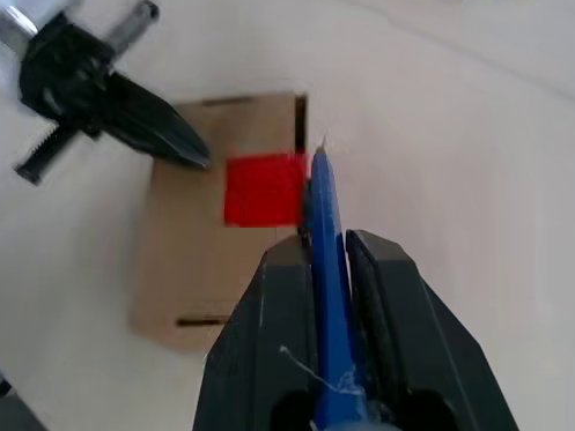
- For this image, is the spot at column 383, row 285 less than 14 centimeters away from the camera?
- yes
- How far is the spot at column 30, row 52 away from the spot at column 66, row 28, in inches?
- ~0.8 inches
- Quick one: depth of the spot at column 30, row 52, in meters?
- Somewhere near 0.216 meters.
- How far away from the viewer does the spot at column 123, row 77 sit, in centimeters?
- About 26.1 centimeters.
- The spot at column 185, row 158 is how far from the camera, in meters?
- It's roughly 0.262 meters from the lens.
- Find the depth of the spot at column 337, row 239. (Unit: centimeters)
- 8.7 centimeters or so.
